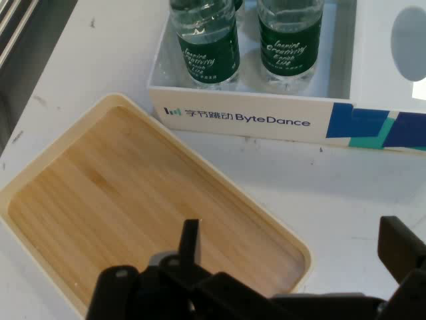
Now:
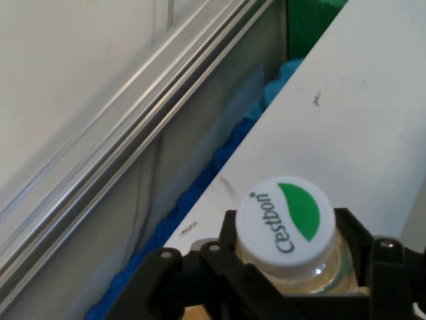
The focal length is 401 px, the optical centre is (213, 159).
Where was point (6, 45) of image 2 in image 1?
out of view
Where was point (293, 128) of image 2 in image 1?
[80, 48]
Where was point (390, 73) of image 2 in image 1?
out of view
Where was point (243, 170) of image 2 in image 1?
[49, 86]
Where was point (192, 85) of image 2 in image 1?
[7, 43]
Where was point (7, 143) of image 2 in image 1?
out of view
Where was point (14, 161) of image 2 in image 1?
out of view
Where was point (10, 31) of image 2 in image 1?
out of view
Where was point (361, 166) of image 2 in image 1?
[129, 59]
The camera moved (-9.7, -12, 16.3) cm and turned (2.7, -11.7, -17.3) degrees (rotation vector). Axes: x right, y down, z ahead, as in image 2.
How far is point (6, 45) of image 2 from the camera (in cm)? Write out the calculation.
Match in image 1: out of view, so can't triangulate
Depth ≈ 37.5 cm
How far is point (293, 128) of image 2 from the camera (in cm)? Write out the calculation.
Match in image 1: (80, 48)
Lens distortion: small
With the camera's turn undone = (80, 48) rotated by (-2.7, 11.7, 17.3) degrees = (200, 51)
Disparity in x = 200 - 293 = -93 px
Pixels from centre = 200 - 213 = -13 px
Depth = (focal length · move right - pixels from centre · move ahead) / disparity = (401 · (-9.7) - (-13) · 16.3) / (-93) = (-3889.7 - (-211.9)) / (-93) = -3677.8 / (-93) = 39.5 cm
